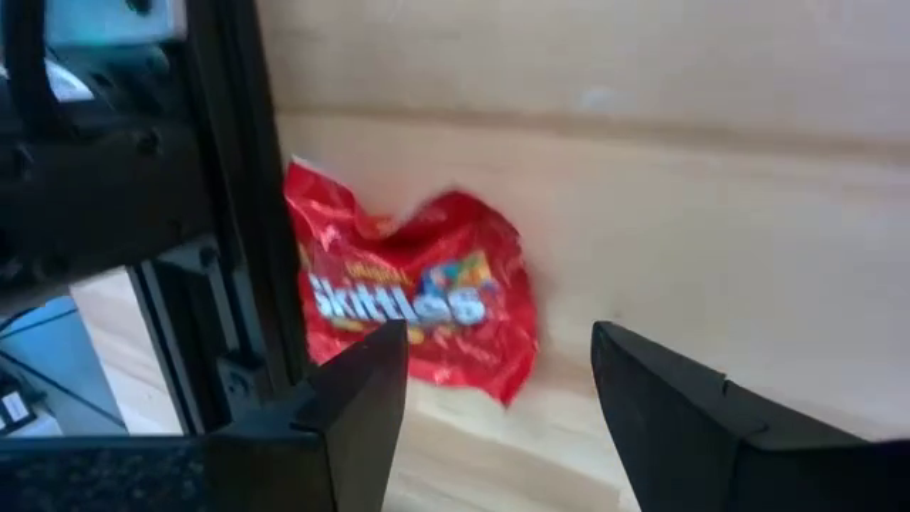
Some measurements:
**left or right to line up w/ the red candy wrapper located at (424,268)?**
Left.

